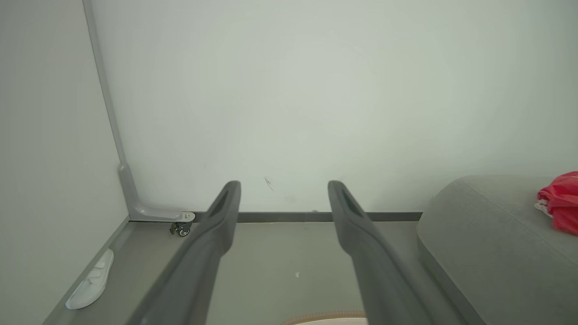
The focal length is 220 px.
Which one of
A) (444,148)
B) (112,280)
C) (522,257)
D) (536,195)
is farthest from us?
(444,148)

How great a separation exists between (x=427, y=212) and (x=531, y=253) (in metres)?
0.28

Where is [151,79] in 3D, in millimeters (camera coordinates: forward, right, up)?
(599, -378, 214)

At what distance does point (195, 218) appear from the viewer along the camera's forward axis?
80.8cm

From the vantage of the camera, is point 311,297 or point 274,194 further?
point 274,194

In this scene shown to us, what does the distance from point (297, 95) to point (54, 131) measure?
0.57 metres

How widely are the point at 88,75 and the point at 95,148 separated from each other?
182mm

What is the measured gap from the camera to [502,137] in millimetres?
782

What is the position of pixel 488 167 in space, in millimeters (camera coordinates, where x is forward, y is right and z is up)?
(845, 782, -42)

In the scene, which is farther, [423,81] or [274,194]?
[274,194]

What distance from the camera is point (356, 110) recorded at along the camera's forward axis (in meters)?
0.69

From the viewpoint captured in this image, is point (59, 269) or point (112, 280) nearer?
point (59, 269)

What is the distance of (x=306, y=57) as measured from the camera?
611 millimetres

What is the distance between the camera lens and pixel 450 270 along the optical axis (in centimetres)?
56.2

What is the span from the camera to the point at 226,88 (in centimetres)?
63.1

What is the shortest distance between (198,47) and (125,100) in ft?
0.86

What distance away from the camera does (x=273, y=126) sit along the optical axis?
693 millimetres

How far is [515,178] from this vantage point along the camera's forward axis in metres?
0.56

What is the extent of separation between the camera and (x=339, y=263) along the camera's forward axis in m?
0.71

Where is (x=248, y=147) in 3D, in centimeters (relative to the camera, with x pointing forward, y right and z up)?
(71.7, -13.2, 3.1)

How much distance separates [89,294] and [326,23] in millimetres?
919

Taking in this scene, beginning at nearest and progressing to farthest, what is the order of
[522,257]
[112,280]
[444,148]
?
[522,257] < [112,280] < [444,148]

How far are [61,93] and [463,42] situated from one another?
40.26 inches
